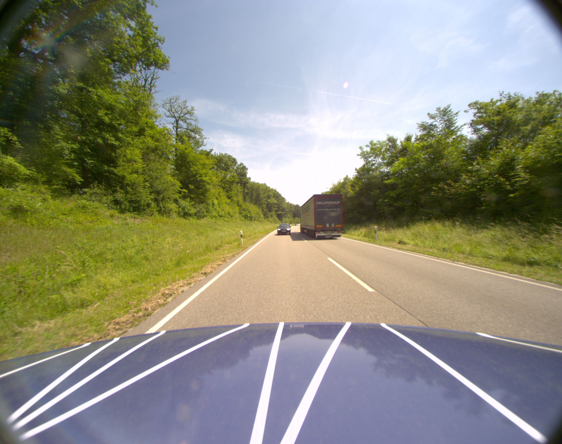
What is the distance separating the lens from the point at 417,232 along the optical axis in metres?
14.3

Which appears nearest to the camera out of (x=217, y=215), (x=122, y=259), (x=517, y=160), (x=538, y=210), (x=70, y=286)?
(x=70, y=286)

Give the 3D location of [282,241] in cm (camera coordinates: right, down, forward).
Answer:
(5, 154, 1793)

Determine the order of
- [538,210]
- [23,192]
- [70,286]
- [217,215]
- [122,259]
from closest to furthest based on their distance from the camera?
[70,286]
[122,259]
[23,192]
[538,210]
[217,215]

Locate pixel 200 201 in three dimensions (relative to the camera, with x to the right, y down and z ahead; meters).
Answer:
(-11.18, -3.17, 27.17)

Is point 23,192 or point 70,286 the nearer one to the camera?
point 70,286

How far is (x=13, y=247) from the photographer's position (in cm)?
592

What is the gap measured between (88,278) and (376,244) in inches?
550

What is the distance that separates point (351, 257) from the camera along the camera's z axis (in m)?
8.95

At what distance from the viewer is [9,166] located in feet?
27.4

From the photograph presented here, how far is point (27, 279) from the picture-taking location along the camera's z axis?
4.60m

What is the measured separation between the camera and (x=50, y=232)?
765 cm

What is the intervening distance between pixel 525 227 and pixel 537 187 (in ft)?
8.37

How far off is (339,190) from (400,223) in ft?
84.9

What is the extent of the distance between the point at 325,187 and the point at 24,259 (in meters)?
51.5

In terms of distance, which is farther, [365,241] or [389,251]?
[365,241]

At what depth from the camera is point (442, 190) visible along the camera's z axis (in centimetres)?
1876

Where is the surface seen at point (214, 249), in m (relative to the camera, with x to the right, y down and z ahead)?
(-4.16, 1.53, 12.10)

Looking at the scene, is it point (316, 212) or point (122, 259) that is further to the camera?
point (316, 212)

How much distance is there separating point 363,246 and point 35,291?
45.4 ft

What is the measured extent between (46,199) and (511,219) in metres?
24.8

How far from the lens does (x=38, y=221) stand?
7508mm

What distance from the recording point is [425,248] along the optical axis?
11.2 metres
